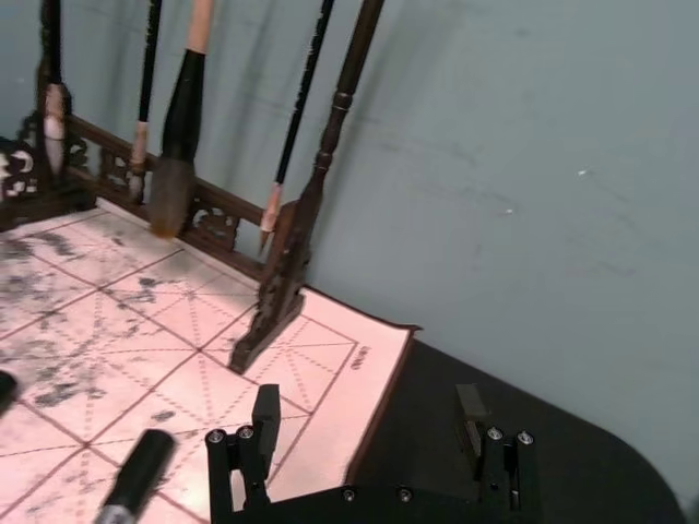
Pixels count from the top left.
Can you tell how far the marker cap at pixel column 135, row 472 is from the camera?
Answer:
22.1 centimetres
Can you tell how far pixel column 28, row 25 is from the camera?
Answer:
47.1 centimetres
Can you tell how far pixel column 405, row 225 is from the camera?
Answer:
41.0 centimetres
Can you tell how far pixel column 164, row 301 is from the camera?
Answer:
36.0 centimetres
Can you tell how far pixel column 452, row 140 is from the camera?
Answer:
37.1 centimetres
